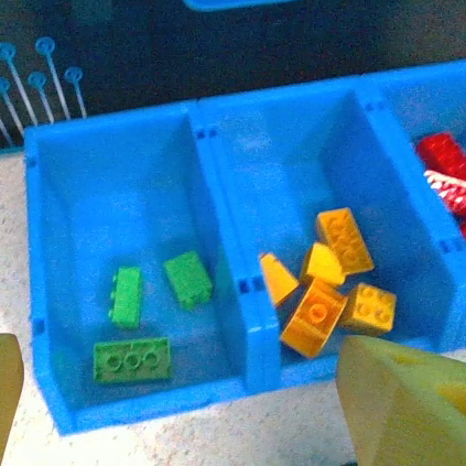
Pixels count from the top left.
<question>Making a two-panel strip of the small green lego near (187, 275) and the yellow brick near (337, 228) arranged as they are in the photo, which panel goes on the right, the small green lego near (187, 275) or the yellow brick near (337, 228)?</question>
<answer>the yellow brick</answer>
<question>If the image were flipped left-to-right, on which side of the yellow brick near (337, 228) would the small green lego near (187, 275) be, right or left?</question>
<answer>right</answer>
